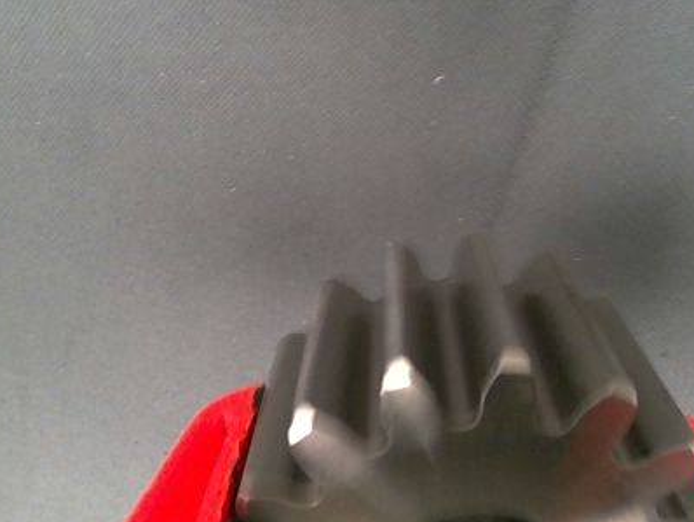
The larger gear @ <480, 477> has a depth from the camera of seven centimetres.
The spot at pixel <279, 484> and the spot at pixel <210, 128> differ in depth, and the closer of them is the spot at pixel <279, 484>.
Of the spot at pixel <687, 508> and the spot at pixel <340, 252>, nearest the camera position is the spot at pixel <687, 508>.
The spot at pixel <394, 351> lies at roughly seven centimetres from the camera.
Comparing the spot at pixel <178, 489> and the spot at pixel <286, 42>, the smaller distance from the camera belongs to the spot at pixel <178, 489>.
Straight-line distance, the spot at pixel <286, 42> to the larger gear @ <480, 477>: nine centimetres.
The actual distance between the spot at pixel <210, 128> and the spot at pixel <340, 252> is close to four centimetres.
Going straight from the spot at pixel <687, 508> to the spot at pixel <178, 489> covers five centimetres.
